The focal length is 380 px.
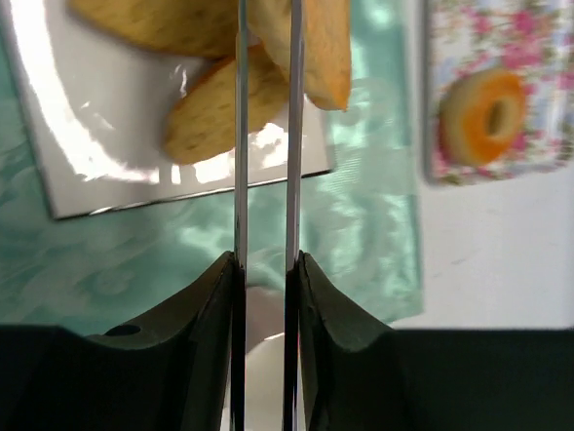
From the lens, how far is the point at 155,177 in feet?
0.916

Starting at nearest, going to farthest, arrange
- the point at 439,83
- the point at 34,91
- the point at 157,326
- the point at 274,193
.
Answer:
1. the point at 157,326
2. the point at 34,91
3. the point at 274,193
4. the point at 439,83

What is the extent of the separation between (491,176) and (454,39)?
0.489 ft

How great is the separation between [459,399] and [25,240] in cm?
30.7

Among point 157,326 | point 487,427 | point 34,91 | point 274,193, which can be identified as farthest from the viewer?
point 274,193

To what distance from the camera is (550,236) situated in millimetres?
488

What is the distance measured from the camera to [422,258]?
0.411m

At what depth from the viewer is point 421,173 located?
39.0 cm

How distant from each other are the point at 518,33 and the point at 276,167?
12.22 inches

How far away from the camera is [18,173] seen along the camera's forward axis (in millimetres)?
256

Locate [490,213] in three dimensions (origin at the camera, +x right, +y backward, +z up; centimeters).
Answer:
(23.5, -43.9, 0.3)

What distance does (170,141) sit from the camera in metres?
0.270

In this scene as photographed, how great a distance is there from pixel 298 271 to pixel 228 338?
30 mm

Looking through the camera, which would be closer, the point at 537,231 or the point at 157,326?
the point at 157,326

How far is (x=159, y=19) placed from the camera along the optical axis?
247 mm

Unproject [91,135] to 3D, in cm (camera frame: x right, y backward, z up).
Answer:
(-13.4, -25.8, 5.5)

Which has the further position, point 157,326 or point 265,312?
point 265,312

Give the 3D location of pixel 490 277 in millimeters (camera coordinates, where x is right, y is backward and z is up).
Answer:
(246, -459, -75)

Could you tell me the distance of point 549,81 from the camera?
17.00 inches

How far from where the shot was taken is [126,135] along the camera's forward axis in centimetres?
26.7

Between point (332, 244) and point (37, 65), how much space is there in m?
0.265

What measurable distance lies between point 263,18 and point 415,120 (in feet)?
0.737

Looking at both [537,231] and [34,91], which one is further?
[537,231]
